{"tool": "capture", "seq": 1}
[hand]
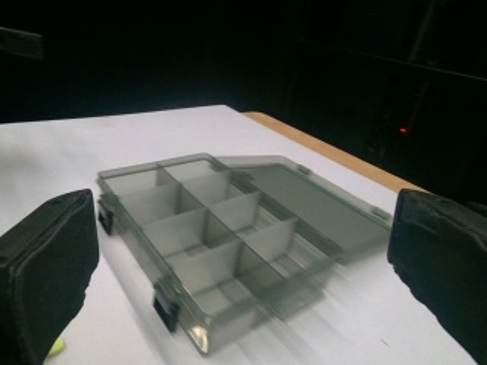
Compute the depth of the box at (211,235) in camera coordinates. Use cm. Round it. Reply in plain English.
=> Estimated at 29 centimetres.
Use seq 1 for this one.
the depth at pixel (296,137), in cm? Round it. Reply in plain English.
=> 65 centimetres from the camera.
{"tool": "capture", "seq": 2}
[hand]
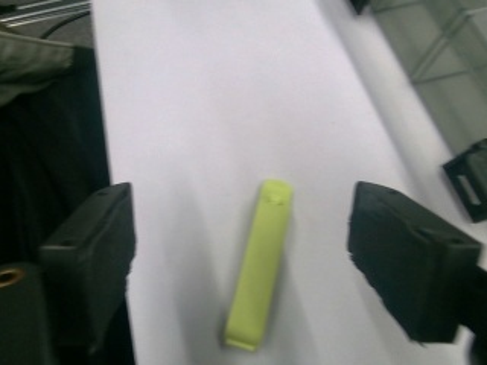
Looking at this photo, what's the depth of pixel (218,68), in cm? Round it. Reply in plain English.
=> Estimated at 17 centimetres.
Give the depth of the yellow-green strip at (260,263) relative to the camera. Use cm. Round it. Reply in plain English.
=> It's 13 centimetres away.
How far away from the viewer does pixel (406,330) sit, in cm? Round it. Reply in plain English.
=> The camera is 8 centimetres from pixel (406,330).
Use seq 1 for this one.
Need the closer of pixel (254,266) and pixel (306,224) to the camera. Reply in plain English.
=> Pixel (254,266) is nearer.
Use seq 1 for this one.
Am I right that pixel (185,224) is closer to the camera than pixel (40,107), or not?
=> Yep.
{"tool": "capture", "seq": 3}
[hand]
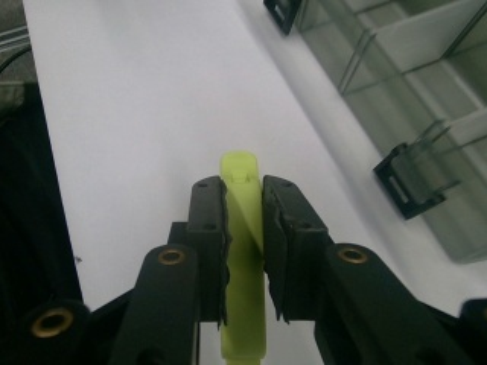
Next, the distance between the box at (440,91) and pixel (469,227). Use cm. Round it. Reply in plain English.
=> Roughly 8 centimetres in a straight line.
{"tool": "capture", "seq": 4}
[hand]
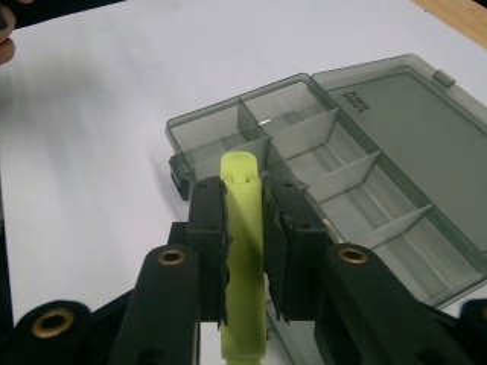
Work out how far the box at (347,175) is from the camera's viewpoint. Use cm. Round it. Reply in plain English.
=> About 25 centimetres from the camera.
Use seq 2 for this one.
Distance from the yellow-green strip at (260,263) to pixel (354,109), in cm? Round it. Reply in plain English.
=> Close to 9 centimetres.
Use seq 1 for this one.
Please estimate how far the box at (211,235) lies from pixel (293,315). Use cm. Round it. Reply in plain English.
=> 10 centimetres or so.
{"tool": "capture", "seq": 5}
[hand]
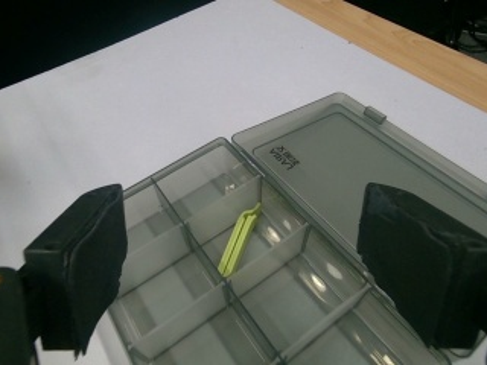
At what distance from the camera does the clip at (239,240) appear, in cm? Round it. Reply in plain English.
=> I'd estimate 24 centimetres.
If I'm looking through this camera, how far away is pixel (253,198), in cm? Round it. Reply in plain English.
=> 25 centimetres from the camera.
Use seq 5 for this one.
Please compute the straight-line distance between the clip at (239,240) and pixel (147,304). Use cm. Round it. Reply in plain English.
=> It comes to 8 centimetres.
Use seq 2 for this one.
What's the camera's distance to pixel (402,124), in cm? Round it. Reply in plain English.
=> That's 16 centimetres.
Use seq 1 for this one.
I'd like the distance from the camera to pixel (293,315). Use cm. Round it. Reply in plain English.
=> 25 centimetres.
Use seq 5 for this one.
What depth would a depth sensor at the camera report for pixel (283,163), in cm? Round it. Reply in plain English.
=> Depth: 28 centimetres.
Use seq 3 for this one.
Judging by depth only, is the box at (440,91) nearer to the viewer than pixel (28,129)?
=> Yep.
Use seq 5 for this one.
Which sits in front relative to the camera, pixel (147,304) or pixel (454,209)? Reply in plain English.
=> Pixel (147,304) is closer.
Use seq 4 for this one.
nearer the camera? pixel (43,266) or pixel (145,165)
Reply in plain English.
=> It's pixel (43,266).
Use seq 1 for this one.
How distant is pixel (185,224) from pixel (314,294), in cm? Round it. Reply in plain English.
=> It comes to 12 centimetres.
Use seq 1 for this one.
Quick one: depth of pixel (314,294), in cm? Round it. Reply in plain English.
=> Somewhere near 26 centimetres.
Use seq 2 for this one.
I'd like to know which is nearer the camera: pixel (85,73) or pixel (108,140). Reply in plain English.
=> pixel (108,140)
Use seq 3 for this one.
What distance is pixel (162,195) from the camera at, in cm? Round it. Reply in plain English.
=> Roughly 15 centimetres from the viewpoint.
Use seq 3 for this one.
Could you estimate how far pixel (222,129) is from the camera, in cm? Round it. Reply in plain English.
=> That's 17 centimetres.
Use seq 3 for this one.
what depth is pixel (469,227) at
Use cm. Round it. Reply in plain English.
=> Looks like 13 centimetres.
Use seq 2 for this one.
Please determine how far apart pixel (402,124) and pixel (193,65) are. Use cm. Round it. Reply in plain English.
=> About 11 centimetres.
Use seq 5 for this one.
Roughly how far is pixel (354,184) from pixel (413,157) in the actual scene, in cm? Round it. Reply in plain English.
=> Straight line: 6 centimetres.
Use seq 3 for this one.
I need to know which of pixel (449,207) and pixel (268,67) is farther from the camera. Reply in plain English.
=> That's pixel (268,67).
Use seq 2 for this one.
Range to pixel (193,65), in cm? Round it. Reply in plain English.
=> Its depth is about 17 centimetres.
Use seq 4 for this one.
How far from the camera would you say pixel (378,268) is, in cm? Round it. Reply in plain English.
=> The camera is 6 centimetres from pixel (378,268).
